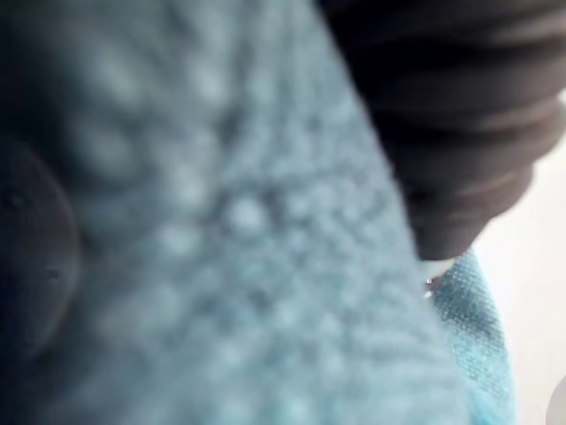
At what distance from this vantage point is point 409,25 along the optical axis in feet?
0.223

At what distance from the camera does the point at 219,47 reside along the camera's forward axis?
0.039 metres

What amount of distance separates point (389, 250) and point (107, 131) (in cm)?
5.6

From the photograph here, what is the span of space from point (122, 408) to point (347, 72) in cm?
8.5

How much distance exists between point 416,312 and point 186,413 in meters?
0.051

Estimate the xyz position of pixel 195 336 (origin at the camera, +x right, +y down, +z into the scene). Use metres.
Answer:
(-0.013, 0.016, 0.036)

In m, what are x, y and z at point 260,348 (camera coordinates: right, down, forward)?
(-0.004, 0.019, 0.039)

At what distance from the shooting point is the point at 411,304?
60 millimetres

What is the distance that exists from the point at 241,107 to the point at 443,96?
0.061 metres

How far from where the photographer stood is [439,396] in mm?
60

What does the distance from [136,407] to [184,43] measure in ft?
0.186

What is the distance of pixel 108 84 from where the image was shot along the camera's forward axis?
34mm

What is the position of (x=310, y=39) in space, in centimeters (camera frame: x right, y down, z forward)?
(0.4, -3.3, 4.9)

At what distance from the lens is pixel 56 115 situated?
33mm

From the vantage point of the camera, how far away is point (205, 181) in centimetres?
4.0

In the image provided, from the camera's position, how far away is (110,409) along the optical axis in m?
0.043

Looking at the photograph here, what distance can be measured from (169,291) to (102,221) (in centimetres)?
1.3

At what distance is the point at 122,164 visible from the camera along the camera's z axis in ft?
0.117
